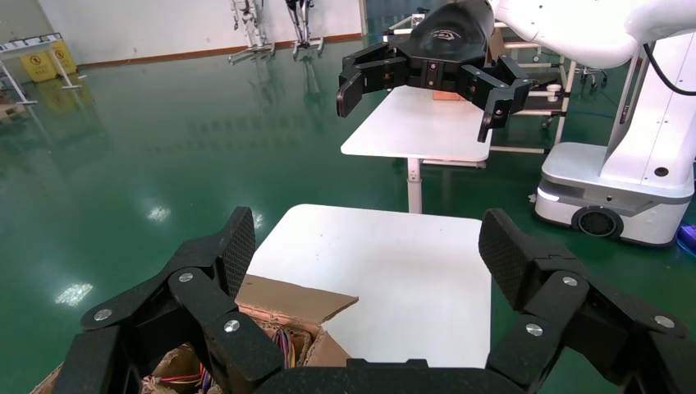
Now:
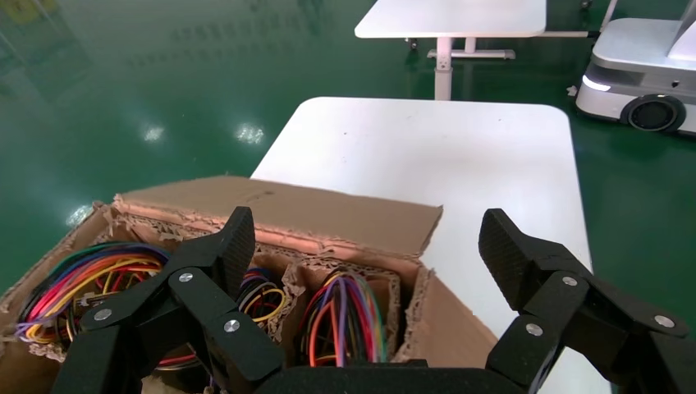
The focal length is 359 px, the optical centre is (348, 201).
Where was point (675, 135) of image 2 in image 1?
[618, 241]
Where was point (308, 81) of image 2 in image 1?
[307, 179]
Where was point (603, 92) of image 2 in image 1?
[554, 202]
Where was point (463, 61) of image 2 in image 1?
[442, 167]
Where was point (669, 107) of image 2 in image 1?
[608, 217]
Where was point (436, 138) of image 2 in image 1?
[390, 242]
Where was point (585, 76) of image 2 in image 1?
[539, 188]
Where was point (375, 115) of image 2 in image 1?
[346, 221]
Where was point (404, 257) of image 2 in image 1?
[313, 323]
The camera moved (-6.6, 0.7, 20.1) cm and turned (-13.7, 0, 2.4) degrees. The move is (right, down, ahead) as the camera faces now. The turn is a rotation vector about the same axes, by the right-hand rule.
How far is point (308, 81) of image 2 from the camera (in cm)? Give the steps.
Match in image 1: (307, 179)
Lens distortion: small
Corrected for the turn = (307, 179) rotated by (13.7, 0, -2.4) degrees = (302, 92)
Shift in y = 92 − 81 = 11 px
Pixels from centre = 92 − 201 = -109 px
Depth = (focal length × move down − pixels from centre × move ahead) / shift = (359 × 0.7 − (-109) × 20.1) / 11 = (251.3 − (-2190.9)) / 11 = 2442.2 / 11 = 222.0 cm
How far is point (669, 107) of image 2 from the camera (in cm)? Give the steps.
Match in image 1: (608, 217)
Lens distortion: small
Corrected for the turn = (608, 217) rotated by (13.7, 0, -2.4) degrees = (612, 119)
Shift in x = 612 − 669 = -57 px
Pixels from centre = 612 − 348 = 264 px
Depth = (focal length × move right − pixels from centre × move ahead) / shift = (359 × (-6.6) − 264 × 20.1) / (-57) = (-2369.4 − 5306.4) / (-57) = -7675.8 / (-57) = 134.7 cm
